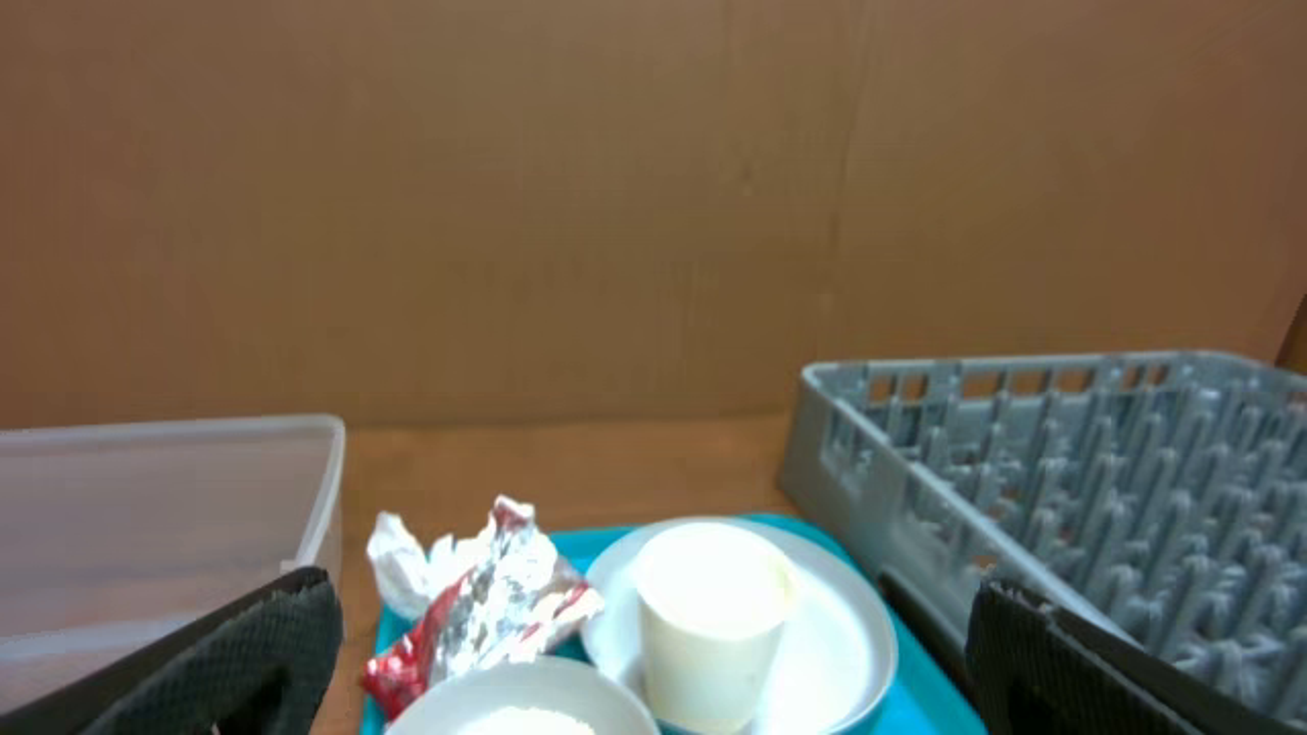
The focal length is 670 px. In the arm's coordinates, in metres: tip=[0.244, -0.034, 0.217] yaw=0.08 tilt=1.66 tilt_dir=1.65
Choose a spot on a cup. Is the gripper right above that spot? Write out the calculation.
Cup: pixel (715, 574)
Going straight down, the gripper lands: below the picture
Error right in the picture ≈ 0.042 m
Error up in the picture ≈ 0.191 m
Picture right, in the arm's axes = (cos(yaw), sin(yaw)) = (cos(0.08), sin(0.08)) = (0.997, 0.080)
Picture up, in the arm's axes = (-sin(yaw), cos(yaw)) = (-0.080, 0.997)
Move = error right × picture right + error up × picture up = 0.042 × (0.997, 0.080) + 0.191 × (-0.080, 0.997) = (0.027, 0.194) m
New position = tip + move = (0.244, -0.034) + (0.027, 0.194) = (0.271, 0.160) m
Length of the move = √(0.027² + 0.194²) = 0.196 m
Lined up (within 0.02 m)? 0.196 ≥ 0.02, so no
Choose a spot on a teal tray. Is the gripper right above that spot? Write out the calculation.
Teal tray: pixel (928, 691)
Going straight down, the gripper lands: below the picture
Error right in the picture ≈ 0.171 m
Error up in the picture ≈ 0.201 m
Picture right, in the arm's axes = (cos(yaw), sin(yaw)) = (cos(0.08), sin(0.08)) = (0.997, 0.080)
Picture up, in the arm's axes = (-sin(yaw), cos(yaw)) = (-0.080, 0.997)
Move = error right × picture right + error up × picture up = 0.171 × (0.997, 0.080) + 0.201 × (-0.080, 0.997) = (0.154, 0.214) m
New position = tip + move = (0.244, -0.034) + (0.154, 0.214) = (0.398, 0.180) m
Length of the move = √(0.154² + 0.214²) = 0.264 m
Lined up (within 0.02 m)? 0.264 ≥ 0.02, so no
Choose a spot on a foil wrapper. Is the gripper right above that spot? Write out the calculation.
Foil wrapper: pixel (519, 601)
Going straight down, the gripper lands: below the picture
Error right in the picture ≈ -0.057 m
Error up in the picture ≈ 0.206 m
Picture right, in the arm's axes = (cos(yaw), sin(yaw)) = (cos(0.08), sin(0.08)) = (0.997, 0.080)
Picture up, in the arm's axes = (-sin(yaw), cos(yaw)) = (-0.080, 0.997)
Move = error right × picture right + error up × picture up = -0.057 × (0.997, 0.080) + 0.206 × (-0.080, 0.997) = (-0.073, 0.201) m
New position = tip + move = (0.244, -0.034) + (-0.073, 0.201) = (0.171, 0.167) m
Length of the move = √((-0.073)² + 0.201²) = 0.214 m
Lined up (within 0.02 m)? 0.214 ≥ 0.02, so no
